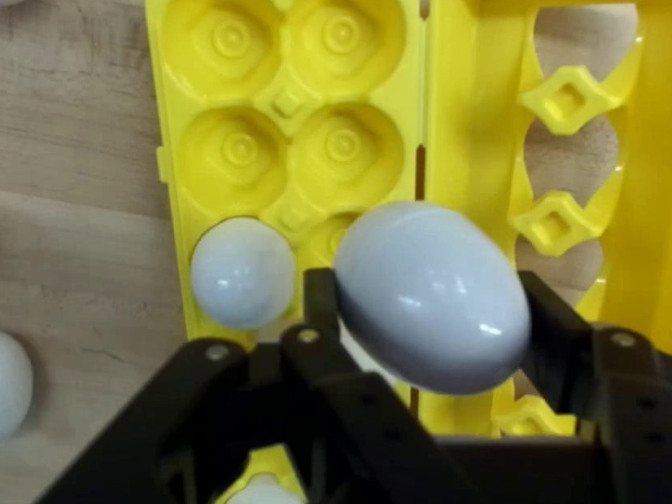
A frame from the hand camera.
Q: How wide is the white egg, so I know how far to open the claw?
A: roughly 0.055 meters
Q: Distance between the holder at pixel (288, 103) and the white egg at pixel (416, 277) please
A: Close to 0.115 meters.
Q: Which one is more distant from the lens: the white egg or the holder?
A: I'd go with the holder.
